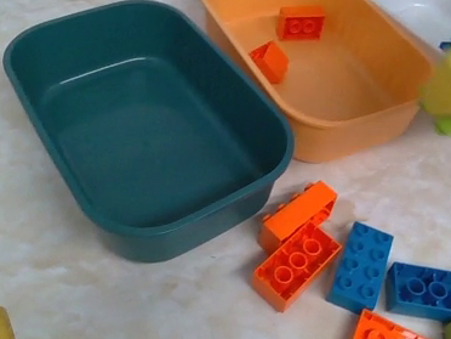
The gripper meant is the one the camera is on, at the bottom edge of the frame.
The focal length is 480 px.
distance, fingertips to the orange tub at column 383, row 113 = 13 in.
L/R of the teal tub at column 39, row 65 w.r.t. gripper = Left.
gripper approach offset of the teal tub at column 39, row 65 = 14 in.
